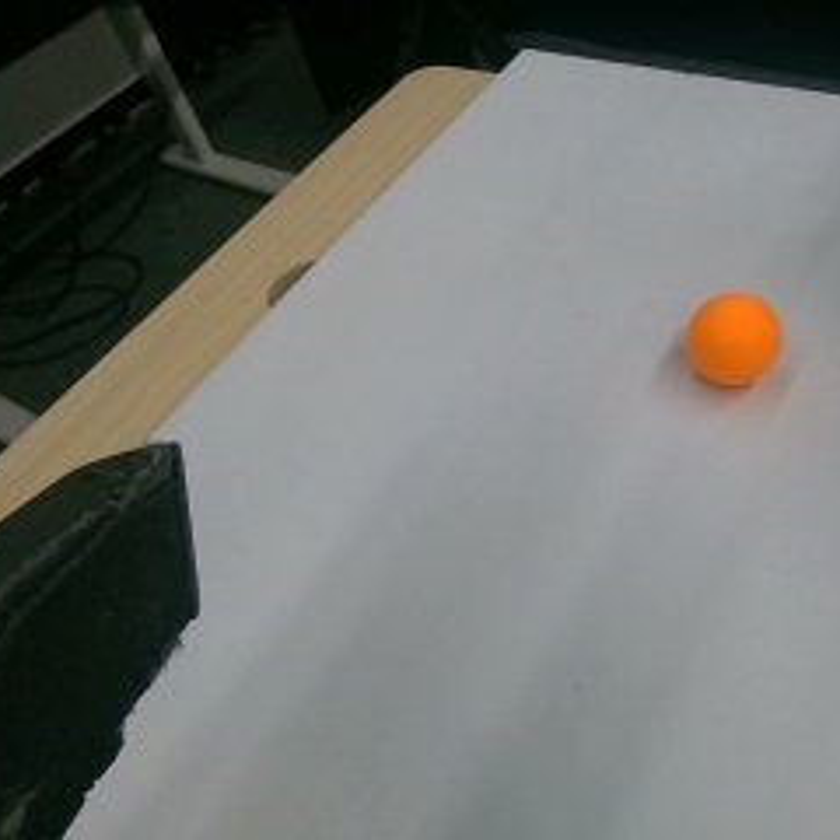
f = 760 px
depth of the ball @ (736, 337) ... 0.32 m.
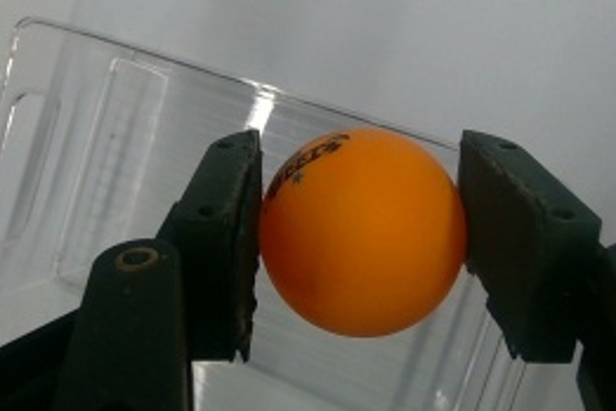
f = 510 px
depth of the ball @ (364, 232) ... 0.08 m.
